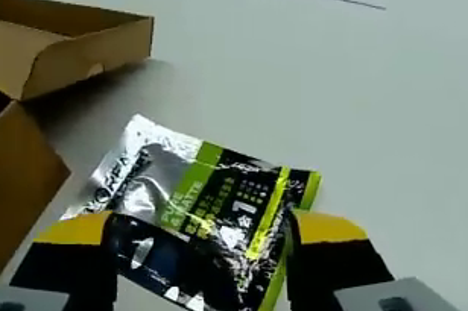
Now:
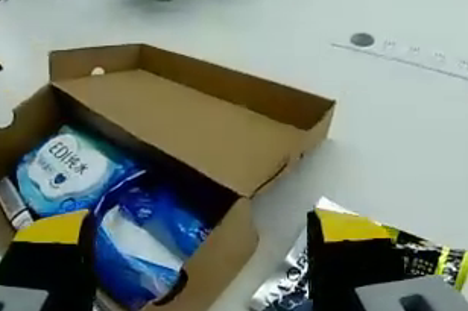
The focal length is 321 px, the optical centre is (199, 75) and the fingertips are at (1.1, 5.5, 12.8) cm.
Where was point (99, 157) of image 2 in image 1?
out of view
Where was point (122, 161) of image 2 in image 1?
out of view
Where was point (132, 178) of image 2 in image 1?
out of view
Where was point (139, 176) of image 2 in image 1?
out of view
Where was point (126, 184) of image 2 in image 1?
out of view
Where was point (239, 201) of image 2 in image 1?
[10, 104]
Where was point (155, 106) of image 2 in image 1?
out of view
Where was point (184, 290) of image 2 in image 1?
out of view
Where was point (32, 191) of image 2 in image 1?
out of view
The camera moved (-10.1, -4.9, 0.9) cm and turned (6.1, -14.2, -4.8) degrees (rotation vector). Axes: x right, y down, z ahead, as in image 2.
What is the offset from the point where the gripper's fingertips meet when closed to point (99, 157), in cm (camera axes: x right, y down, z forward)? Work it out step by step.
Same point in image 1: out of view, so can't triangulate
Estimated depth ≈ 30.3 cm
Right of the camera ≈ -10.0 cm
Down from the camera ≈ 8.2 cm
From the fingertips = (right, down, depth) - fingertips = (-10.0, 8.2, 30.3) - (1.1, 5.5, 12.8) = (-11.1, 2.7, 17.5) cm
Would closing now pinch that exact spot? no
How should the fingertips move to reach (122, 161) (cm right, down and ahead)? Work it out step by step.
Same point in image 1: out of view, so can't triangulate
Estimated depth ≈ 28.9 cm
Right of the camera ≈ -7.3 cm
Down from the camera ≈ 8.2 cm
From the fingertips = (right, down, depth) - fingertips = (-7.3, 8.2, 28.9) - (1.1, 5.5, 12.8) = (-8.4, 2.7, 16.1) cm
Would closing now pinch that exact spot? no
